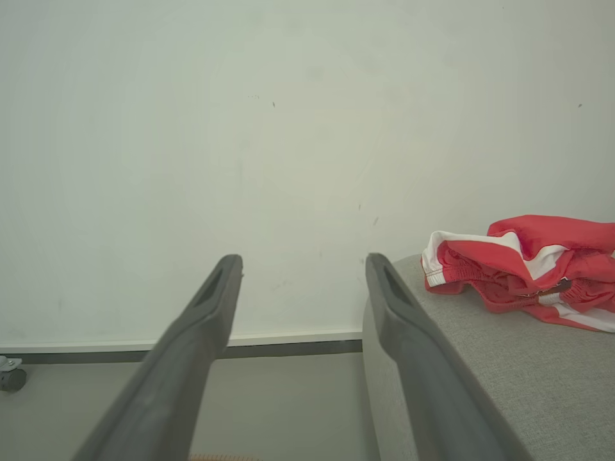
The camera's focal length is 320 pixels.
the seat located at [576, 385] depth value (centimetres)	23.5
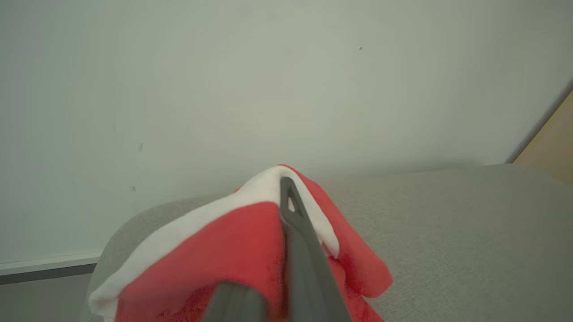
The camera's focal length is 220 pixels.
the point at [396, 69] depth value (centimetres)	37.4
